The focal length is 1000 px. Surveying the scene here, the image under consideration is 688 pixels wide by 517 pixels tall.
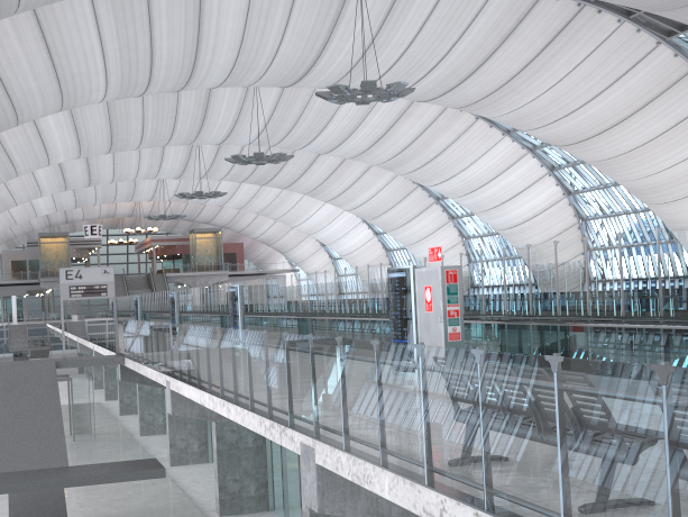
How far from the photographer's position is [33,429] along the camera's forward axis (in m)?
23.4

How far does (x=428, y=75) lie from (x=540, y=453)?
43764 millimetres

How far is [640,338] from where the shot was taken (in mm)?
12702

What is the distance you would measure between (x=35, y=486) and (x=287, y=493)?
955 centimetres

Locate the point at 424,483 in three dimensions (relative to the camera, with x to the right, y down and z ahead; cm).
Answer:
(60, 168, 738)

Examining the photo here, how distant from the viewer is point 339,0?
41986mm

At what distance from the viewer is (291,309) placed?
34.3m

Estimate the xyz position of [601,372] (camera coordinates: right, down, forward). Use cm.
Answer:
(132, 59, 512)

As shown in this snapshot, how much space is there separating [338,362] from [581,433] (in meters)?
4.17

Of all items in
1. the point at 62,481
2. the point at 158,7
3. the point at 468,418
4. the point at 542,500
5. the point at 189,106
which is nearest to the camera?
the point at 542,500

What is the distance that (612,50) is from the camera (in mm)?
46376

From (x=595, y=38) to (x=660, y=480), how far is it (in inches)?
1722

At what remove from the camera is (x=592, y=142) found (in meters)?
52.6

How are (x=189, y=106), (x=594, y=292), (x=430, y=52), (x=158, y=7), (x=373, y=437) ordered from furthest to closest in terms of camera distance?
(x=189, y=106)
(x=430, y=52)
(x=158, y=7)
(x=594, y=292)
(x=373, y=437)

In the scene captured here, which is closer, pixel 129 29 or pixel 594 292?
pixel 594 292

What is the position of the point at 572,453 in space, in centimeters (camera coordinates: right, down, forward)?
(124, 106, 540)

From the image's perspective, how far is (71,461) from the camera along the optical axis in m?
41.2

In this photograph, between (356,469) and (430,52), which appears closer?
(356,469)

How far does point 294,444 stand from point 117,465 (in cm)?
1199

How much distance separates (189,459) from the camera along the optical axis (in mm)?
39532

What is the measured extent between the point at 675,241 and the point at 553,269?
3.42 meters

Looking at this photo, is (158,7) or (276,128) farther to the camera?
(276,128)

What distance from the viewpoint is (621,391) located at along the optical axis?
4950mm
